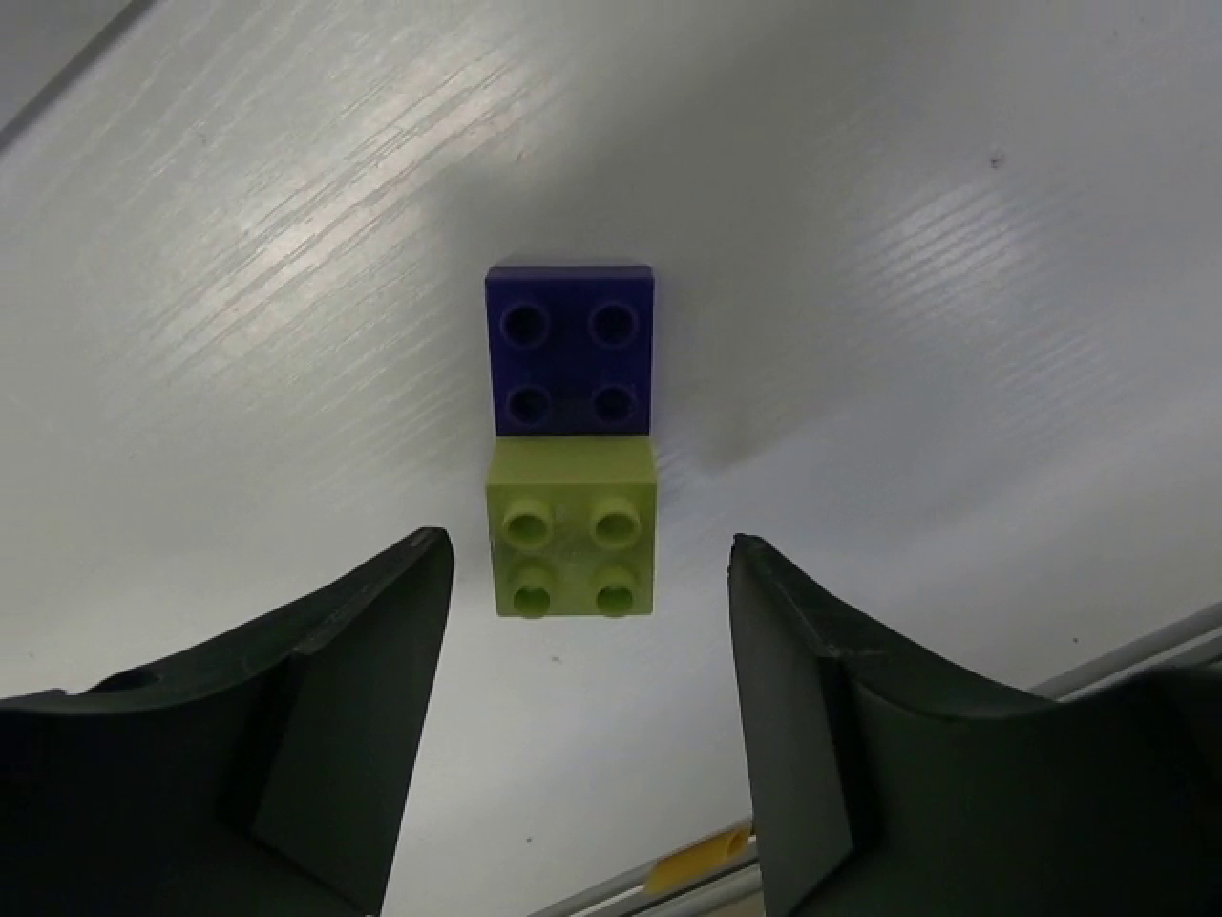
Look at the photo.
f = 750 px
the lime green lego at column 569, row 497 depth from viewpoint	5.4 inches
breadth of the purple lego at column 569, row 329	1.2 inches
the purple lego at column 569, row 329 range from camera	5.6 inches
